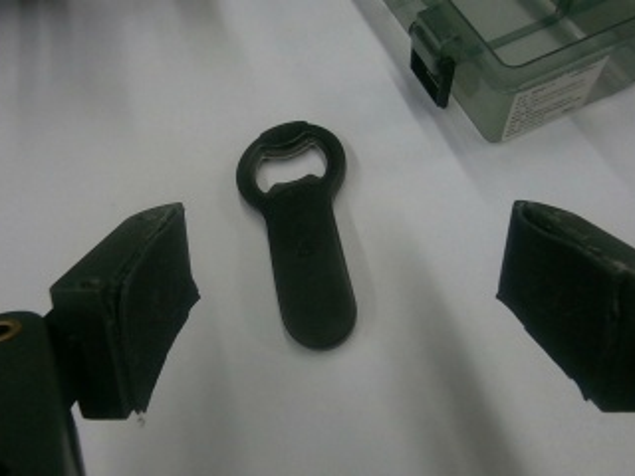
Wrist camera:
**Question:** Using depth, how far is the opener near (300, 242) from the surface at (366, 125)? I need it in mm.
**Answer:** 65 mm

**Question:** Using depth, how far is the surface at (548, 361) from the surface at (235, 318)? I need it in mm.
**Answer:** 106 mm

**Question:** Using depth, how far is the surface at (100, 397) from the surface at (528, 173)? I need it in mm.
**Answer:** 157 mm

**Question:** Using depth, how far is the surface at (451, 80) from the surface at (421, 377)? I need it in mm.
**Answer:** 111 mm

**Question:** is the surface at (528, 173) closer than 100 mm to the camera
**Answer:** nope

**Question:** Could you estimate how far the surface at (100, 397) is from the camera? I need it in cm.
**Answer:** 7.0 cm

